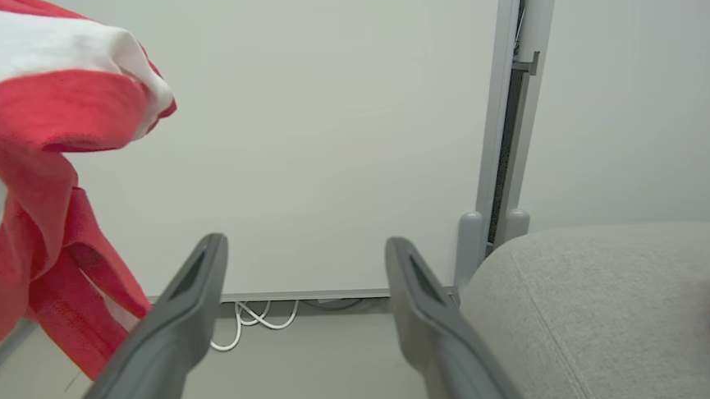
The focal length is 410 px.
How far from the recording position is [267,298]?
0.79 m

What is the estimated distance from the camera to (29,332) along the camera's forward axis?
78.5 centimetres

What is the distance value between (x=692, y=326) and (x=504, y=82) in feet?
1.45

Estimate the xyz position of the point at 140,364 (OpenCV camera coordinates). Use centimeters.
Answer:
(-3.7, 2.9, 6.5)

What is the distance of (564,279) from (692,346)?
0.354 feet

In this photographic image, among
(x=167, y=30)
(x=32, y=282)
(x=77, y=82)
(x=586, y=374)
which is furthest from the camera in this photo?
(x=167, y=30)

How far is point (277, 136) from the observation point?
66.2 cm

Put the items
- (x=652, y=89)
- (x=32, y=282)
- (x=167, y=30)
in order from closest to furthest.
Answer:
(x=32, y=282), (x=167, y=30), (x=652, y=89)

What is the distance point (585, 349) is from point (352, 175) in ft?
1.50

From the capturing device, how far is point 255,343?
76.8cm

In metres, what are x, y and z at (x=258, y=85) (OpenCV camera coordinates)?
(-0.152, -0.178, 0.628)

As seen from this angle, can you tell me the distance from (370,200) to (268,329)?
0.35 metres

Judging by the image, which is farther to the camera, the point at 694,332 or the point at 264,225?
the point at 264,225

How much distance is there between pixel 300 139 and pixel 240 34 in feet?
0.59

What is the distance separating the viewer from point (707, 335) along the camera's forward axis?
284 millimetres

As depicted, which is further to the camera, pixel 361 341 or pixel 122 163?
pixel 361 341

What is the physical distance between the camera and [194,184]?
0.69m

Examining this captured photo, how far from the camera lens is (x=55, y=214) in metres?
0.12

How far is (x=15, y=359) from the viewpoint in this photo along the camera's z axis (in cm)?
71.9

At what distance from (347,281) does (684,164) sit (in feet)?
1.98

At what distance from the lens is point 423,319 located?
3.08 inches

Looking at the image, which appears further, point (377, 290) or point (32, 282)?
point (377, 290)

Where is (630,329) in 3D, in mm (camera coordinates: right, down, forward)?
(200, 95, 304)
